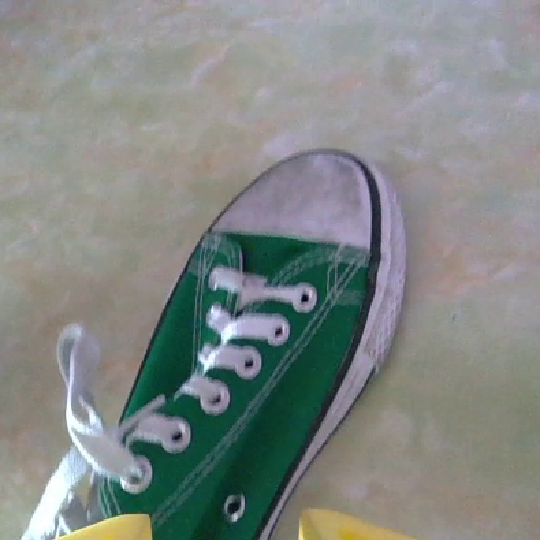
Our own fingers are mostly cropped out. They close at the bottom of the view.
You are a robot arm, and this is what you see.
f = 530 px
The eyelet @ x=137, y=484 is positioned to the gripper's left.
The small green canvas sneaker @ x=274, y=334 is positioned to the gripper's right.
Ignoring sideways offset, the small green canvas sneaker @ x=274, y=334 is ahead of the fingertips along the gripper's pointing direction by 10 cm.
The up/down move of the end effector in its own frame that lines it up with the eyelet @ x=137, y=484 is 4 cm down.
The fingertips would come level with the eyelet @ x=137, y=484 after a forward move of 5 cm.
